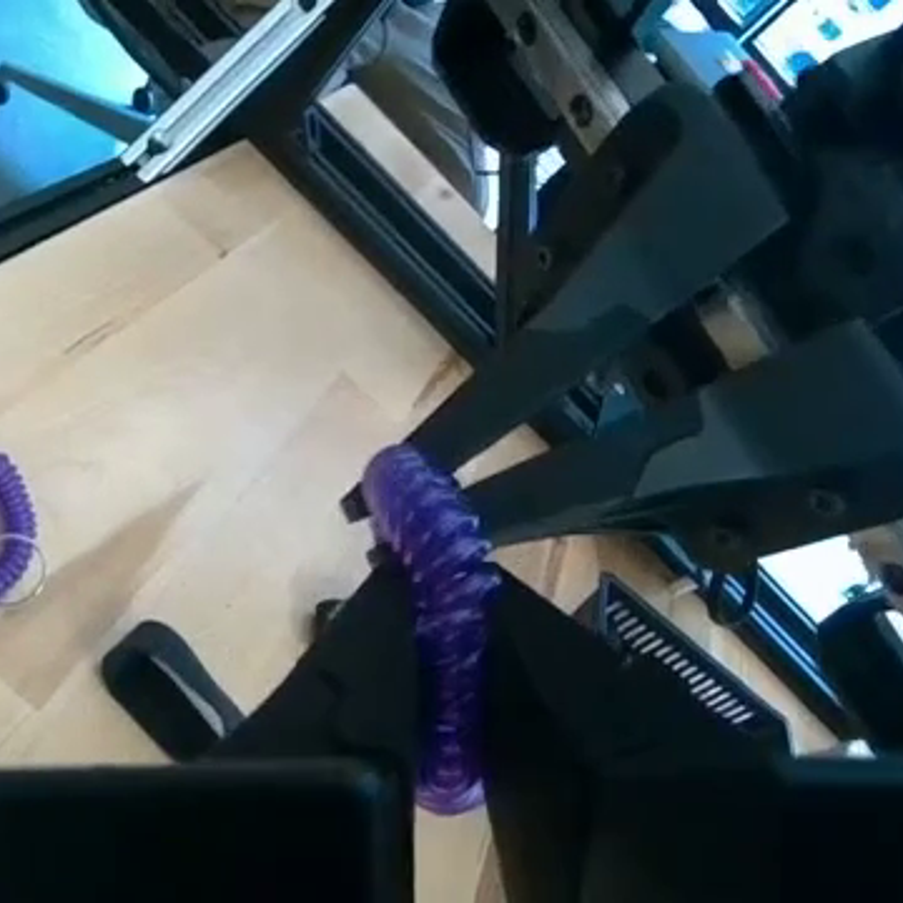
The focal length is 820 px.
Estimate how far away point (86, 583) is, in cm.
29.0
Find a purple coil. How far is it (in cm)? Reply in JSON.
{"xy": [425, 525], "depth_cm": 10.2}
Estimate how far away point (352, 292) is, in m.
0.497
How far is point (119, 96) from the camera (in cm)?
177.5
